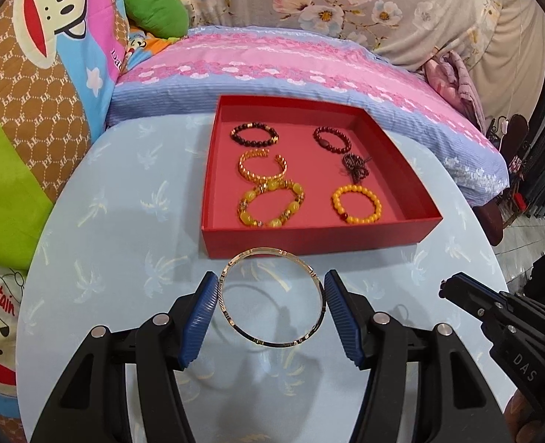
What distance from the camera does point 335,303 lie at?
0.333 feet

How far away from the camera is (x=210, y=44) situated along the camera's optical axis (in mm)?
562

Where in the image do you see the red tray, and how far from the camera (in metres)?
[318,241], 0.191 metres

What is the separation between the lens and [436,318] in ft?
0.601

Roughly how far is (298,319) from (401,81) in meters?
0.985

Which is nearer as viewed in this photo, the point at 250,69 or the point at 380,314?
the point at 380,314

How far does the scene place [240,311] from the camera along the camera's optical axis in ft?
0.576

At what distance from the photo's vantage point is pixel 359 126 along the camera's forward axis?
0.353 meters

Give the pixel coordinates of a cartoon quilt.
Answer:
[29, 104]

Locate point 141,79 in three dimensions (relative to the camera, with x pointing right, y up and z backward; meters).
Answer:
(-0.280, 0.301, -0.355)

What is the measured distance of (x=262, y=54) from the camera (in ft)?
1.688

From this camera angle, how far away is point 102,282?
6.53 inches

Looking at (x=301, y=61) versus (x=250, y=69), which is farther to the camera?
(x=301, y=61)

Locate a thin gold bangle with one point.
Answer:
(272, 342)

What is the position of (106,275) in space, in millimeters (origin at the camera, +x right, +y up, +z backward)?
(-158, -53, -170)

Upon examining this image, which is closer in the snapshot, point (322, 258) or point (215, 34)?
point (322, 258)

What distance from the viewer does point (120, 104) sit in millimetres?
341

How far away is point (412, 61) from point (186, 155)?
50.34 inches

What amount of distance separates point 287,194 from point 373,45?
1210mm

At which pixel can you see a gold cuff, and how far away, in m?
[262,167], 0.279 m

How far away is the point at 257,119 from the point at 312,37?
0.843 m
